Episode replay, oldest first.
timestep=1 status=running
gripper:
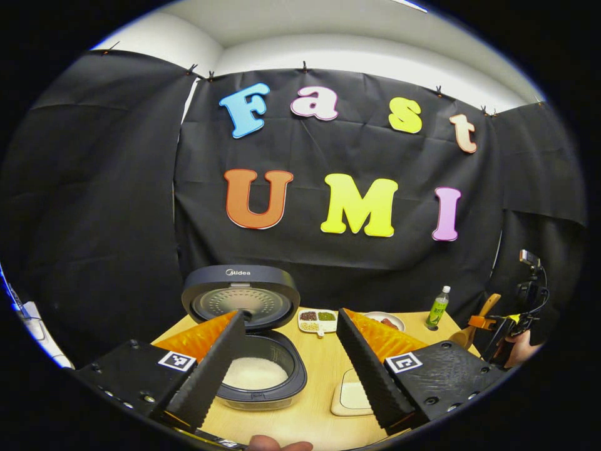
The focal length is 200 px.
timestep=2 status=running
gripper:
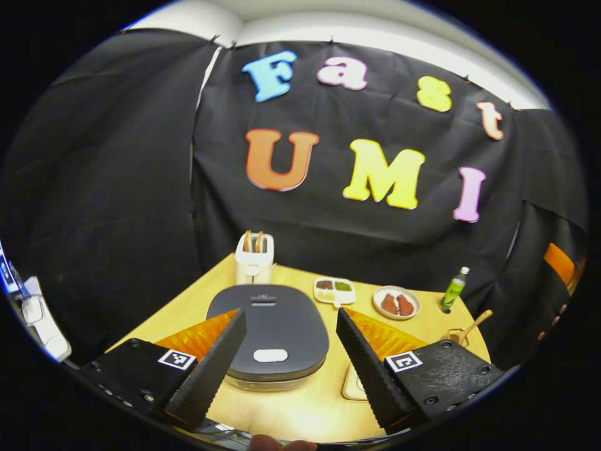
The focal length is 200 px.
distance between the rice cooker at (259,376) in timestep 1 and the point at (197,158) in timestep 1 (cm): 98.4
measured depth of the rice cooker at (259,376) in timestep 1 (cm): 33.4
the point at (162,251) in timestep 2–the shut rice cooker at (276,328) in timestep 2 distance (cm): 75.6
